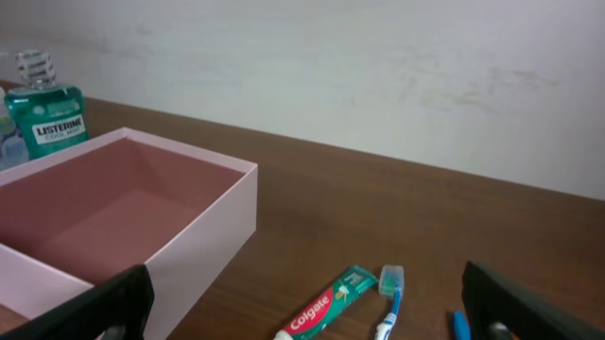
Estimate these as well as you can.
Question: A tray lid slides in from the camera's right side. Which is hidden last: the teal mouthwash bottle @ 44,104 or the toothpaste tube?
Answer: The teal mouthwash bottle.

Question: If the teal mouthwash bottle @ 44,104 were turned to face toward the toothpaste tube, which way would it face in the image, left or right?
Answer: Right.

Question: A horizontal line sweeps down the photo from the top edge. Which of the toothpaste tube or the teal mouthwash bottle @ 44,104 does it touch first?
Answer: The teal mouthwash bottle.

Question: If detections are sorted by top-left-origin y in ascending order, which comes first, the toothpaste tube or the teal mouthwash bottle @ 44,104?
Answer: The teal mouthwash bottle.

